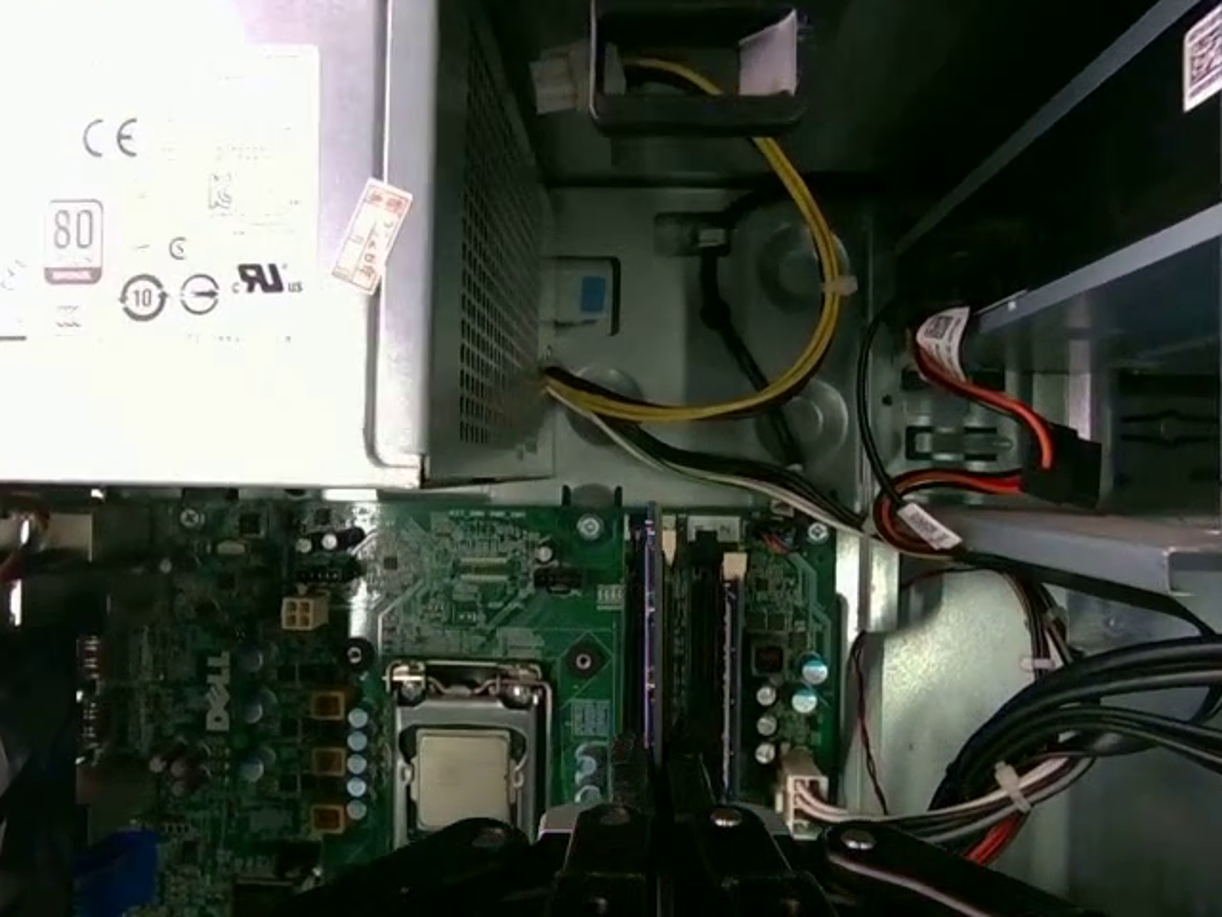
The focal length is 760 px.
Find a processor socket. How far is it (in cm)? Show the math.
Position in the image: (472, 721)
Opposite edges: (398, 754), (549, 748)
Size in the image = sqrt((549 - 398)^2 + (754 - 748)^2) = 151 px
Actual size ≈ 4.8 cm
Depth = focal length * actual size / size in the image = 760 * 4.8 / 151 = 24.2 cm
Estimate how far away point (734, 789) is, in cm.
22.8
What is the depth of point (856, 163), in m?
0.224
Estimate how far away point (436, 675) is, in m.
0.243
